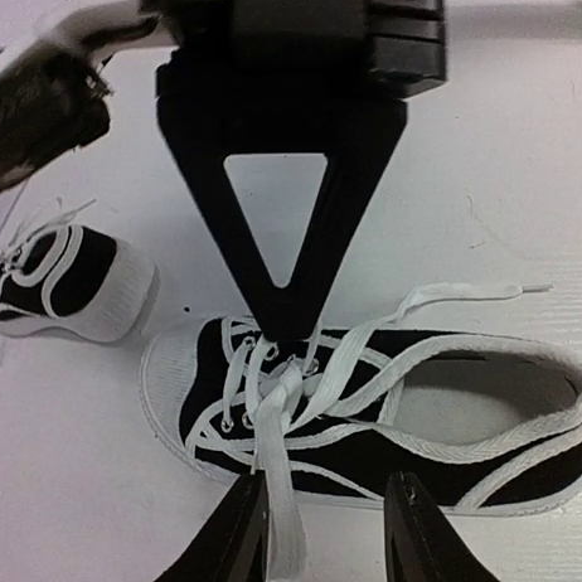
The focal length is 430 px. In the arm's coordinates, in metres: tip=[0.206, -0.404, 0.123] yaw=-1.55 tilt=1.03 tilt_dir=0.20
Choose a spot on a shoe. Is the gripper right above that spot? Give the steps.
Shoe: at (67, 276)
Going straight down, the gripper lands at: (385, 497)
Gap right in the image: about -0.194 m
Gap up in the image: about 0.121 m
Image right, in the arm's axes = (cos(yaw), sin(yaw)) = (cos(-1.55), sin(-1.55)) = (0.021, -1.000)
Image up, in the arm's axes = (-sin(yaw), cos(yaw)) = (1.000, 0.021)
Move = gap right * image right + gap up * image up = -0.194 * (0.021, -1.000) + 0.121 * (1.000, 0.021) = (0.117, 0.197) m
New position = tip + move = (0.206, -0.404) + (0.117, 0.197) = (0.323, -0.207) m
Distance to move = sqrt(0.117^2 + 0.197^2) = 0.229 m
Lined up (within 0.02 m)? 0.229 >= 0.02, so no
